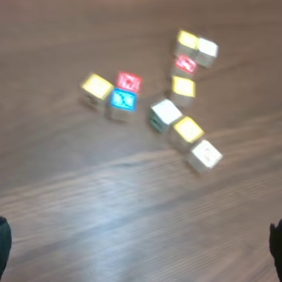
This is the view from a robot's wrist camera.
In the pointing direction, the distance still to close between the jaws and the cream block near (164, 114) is 25.8 cm.
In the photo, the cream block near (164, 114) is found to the right of the gripper.
